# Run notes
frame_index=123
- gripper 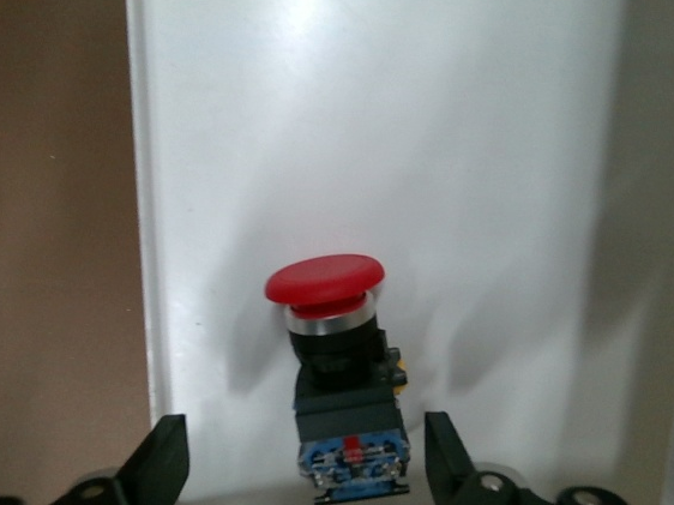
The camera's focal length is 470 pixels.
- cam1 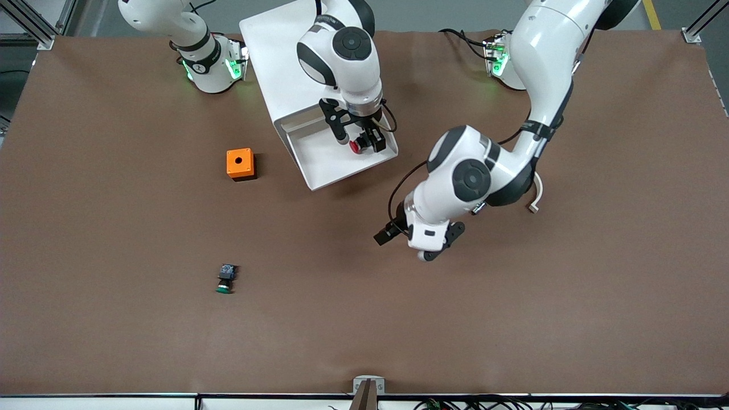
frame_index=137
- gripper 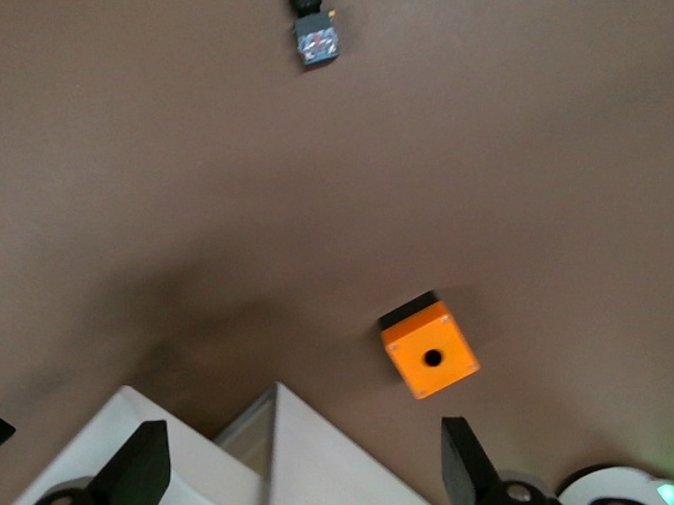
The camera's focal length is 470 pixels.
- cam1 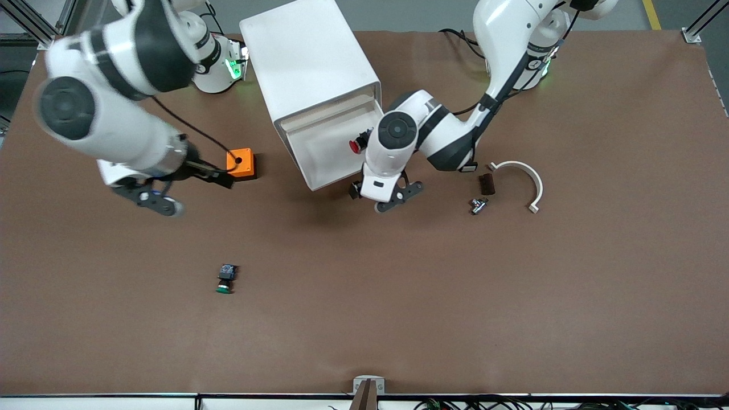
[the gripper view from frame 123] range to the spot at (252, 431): 10.8 inches
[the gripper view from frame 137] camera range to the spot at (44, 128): 17.8 inches
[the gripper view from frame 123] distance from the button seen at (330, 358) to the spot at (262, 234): 3.2 inches
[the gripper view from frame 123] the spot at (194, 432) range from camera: 10.8 inches
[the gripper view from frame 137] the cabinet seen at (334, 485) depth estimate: 18.2 inches
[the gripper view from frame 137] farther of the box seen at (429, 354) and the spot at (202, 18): the box seen at (429, 354)
